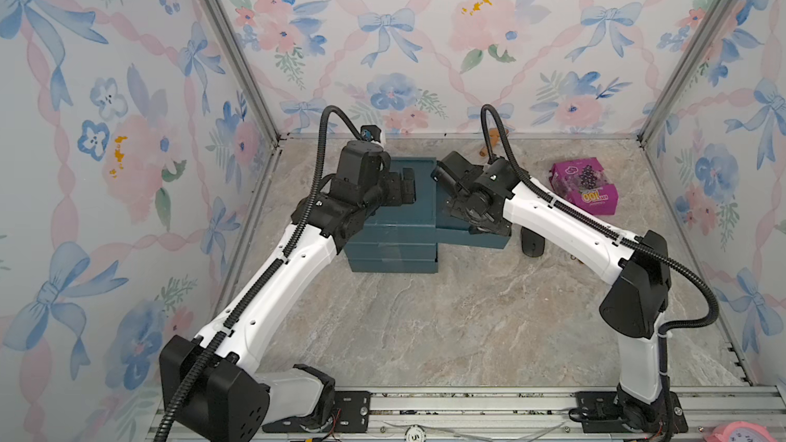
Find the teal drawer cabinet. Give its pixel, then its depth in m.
(398, 240), 0.819 m
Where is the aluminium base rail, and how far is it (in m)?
(543, 417), 0.766 m
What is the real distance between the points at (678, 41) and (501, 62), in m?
0.46
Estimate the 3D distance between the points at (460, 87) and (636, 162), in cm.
58.0
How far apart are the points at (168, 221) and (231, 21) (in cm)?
51.2
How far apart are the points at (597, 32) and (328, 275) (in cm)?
91.8
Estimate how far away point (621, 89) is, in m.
1.14
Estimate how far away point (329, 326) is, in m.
0.87
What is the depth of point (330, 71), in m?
1.09
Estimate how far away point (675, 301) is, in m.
0.91
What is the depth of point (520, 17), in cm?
97.9
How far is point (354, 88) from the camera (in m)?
1.14
